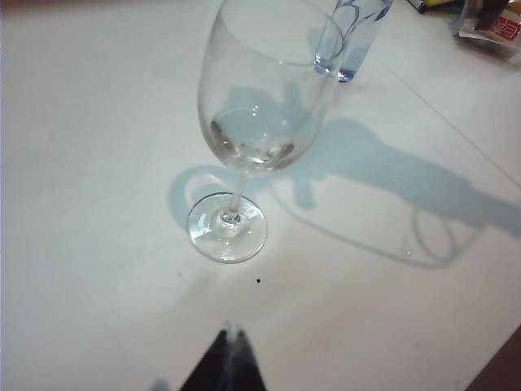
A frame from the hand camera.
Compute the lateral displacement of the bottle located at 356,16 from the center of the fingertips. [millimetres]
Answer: 111 mm to the right.
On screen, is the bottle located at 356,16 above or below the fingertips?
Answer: Above.
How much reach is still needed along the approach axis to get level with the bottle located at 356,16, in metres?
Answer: Approx. 0.426 m.
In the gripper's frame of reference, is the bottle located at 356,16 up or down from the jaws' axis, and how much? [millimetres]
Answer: 52 mm up.
